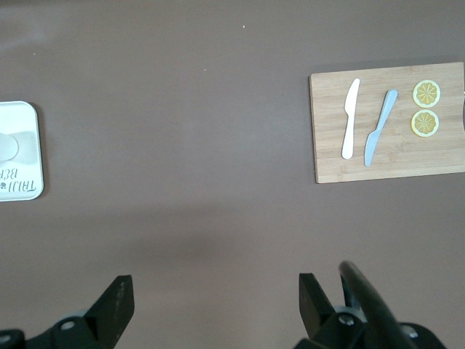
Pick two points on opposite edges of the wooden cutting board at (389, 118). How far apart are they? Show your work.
Real size ≈ 23.6 cm
Opposite edges: (385, 68), (394, 176)
Size in pixels = √((394 − 385)² + (176 − 68)²) = 108 px
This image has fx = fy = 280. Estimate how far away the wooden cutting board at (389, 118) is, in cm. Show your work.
Depth = focal length × real size / size in pixels = 280 × 23.6 / 108 = 61.2 cm
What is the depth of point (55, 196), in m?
0.639
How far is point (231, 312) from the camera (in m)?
0.646
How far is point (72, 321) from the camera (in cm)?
10.5
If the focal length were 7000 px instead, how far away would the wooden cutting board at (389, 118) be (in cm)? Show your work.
Depth = focal length × real size / size in pixels = 7000 × 23.6 / 108 = 1529.6 cm
